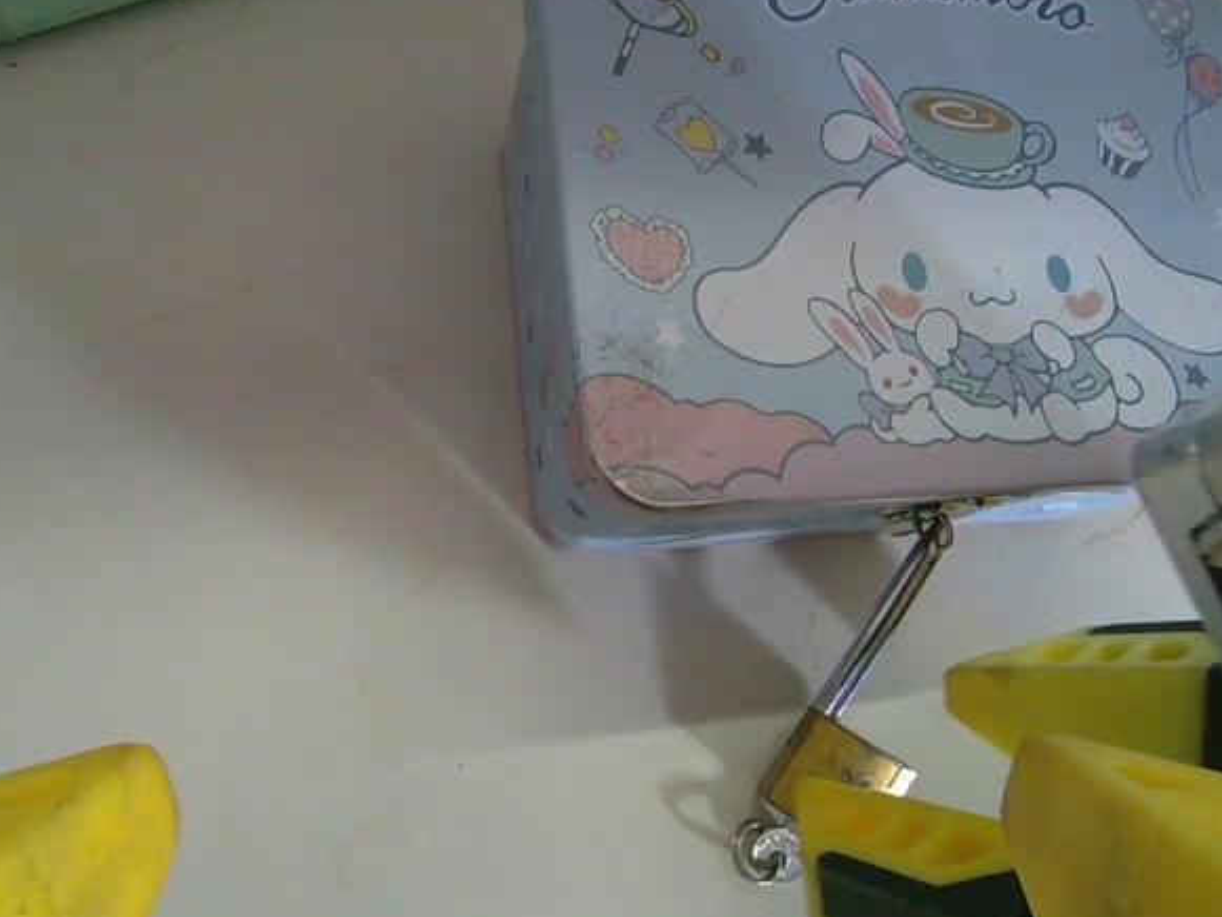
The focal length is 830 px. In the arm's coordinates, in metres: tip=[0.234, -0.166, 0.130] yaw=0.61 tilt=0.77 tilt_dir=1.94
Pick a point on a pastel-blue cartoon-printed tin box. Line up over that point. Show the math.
Pastel-blue cartoon-printed tin box: at (804, 245)
Spot straight below the gripper: (480, 742)
Error right in the picture ≈ 0.053 m
Error up in the picture ≈ 0.097 m
Picture right, in the arm's axes = (cos(yaw), sin(yaw)) = (cos(0.61), sin(0.61)) = (0.820, 0.573)
Picture up, in the arm's axes = (-sin(yaw), cos(yaw)) = (-0.573, 0.820)
Move = error right · picture right + error up · picture up = 0.053 · (0.820, 0.573) + 0.097 · (-0.573, 0.820) = (-0.012, 0.110) m
New position = tip + move = (0.234, -0.166) + (-0.012, 0.110) = (0.222, -0.056) m
Distance to move = √((-0.012)² + 0.110²) = 0.111 m
Already lined up (within 0.02 m)? 0.111 ≥ 0.02, so no
